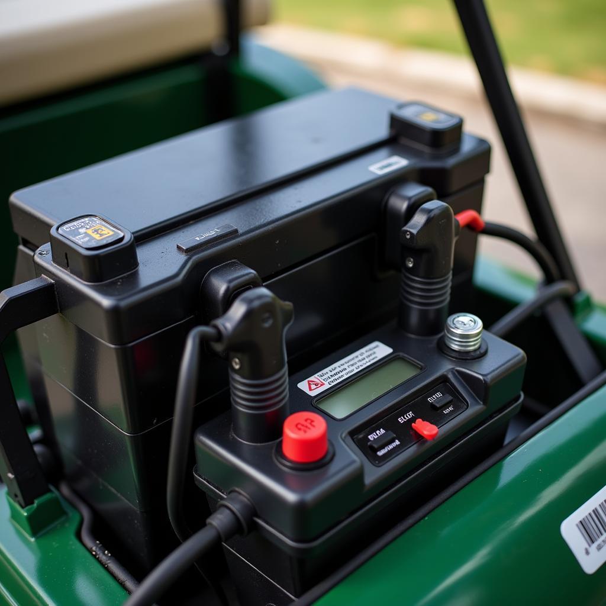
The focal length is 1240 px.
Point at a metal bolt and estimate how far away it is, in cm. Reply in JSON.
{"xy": [463, 332], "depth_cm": 83.4}
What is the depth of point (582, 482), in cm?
84.4
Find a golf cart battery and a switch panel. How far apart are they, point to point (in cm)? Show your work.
Golf cart battery: at (210, 220), depth ≈ 83.0 cm
Switch panel: at (403, 421), depth ≈ 80.2 cm
Offset across the image ≈ 18.2 cm
Depth offset = 83.0 − 80.2 = 2.8 cm
Total distance = √(offset across the image² + depth offset²) = √(18.2² + 2.8²) = 18.4 cm
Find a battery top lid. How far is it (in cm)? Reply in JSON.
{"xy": [207, 164], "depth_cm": 90.8}
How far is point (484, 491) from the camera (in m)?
0.82
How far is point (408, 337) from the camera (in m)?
0.87
